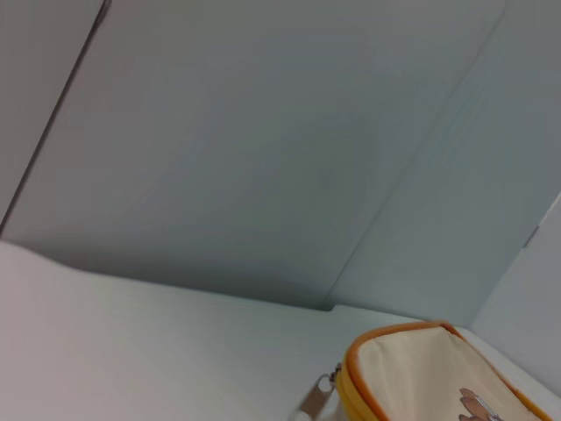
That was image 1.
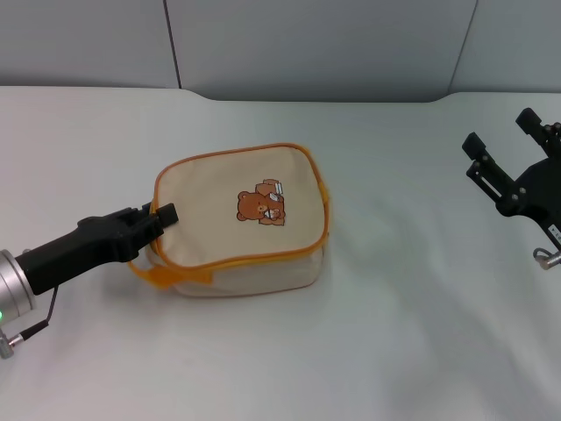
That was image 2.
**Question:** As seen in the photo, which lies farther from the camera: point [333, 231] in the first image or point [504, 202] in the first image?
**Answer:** Point [504, 202] in the first image.

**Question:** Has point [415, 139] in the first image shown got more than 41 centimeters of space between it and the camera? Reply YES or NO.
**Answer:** YES.

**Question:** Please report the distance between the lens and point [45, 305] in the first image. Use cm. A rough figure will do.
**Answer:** Approx. 36 centimeters.

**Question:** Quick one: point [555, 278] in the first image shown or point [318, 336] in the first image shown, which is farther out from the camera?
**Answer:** Point [555, 278] in the first image shown.

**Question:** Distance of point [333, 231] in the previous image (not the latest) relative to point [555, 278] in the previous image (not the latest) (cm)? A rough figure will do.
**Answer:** Approx. 48 centimeters.

